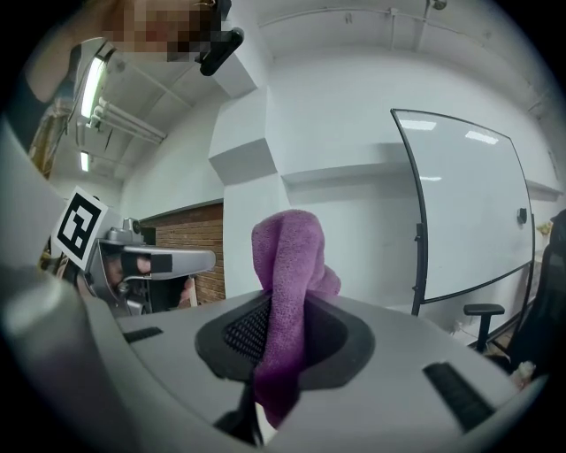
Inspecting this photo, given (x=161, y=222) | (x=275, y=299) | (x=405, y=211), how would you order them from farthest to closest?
(x=161, y=222), (x=405, y=211), (x=275, y=299)

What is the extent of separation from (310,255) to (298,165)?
2.363 ft

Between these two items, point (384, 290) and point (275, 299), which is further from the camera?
point (384, 290)

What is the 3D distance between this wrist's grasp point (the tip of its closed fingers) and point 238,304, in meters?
0.041

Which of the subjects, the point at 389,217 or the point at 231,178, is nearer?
the point at 389,217

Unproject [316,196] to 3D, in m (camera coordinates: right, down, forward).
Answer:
(0.193, -0.177, 0.831)

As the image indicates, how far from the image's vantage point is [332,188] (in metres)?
0.798

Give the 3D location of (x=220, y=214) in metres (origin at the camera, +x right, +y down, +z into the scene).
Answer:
(-0.571, -0.089, 1.105)

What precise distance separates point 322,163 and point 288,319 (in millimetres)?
743

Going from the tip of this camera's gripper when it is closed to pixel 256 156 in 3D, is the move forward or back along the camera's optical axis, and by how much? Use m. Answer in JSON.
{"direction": "forward", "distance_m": 0.572}

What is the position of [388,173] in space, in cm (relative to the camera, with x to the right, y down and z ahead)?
(62.6, -31.0, 67.1)

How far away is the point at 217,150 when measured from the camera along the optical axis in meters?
0.704

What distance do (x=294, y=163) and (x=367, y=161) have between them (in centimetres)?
40.1

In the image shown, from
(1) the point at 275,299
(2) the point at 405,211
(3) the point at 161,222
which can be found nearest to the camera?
(1) the point at 275,299

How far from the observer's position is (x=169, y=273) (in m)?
0.109

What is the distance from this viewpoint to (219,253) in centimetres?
108.1

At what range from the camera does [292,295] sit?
0.288 feet

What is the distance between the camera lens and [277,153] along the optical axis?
2.382ft

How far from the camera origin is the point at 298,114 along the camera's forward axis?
75.8 centimetres

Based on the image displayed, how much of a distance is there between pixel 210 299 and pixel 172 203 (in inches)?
42.61

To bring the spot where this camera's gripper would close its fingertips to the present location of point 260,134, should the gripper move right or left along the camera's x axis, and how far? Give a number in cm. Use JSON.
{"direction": "left", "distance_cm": 12.4}

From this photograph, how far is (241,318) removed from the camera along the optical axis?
0.201 feet

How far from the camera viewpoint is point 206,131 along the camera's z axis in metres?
1.121

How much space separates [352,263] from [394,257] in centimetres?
26.0

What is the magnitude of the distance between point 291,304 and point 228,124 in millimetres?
1010

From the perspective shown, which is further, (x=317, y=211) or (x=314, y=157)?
(x=317, y=211)

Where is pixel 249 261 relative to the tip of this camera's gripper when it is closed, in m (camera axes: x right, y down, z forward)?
(-0.202, 0.160, 0.642)
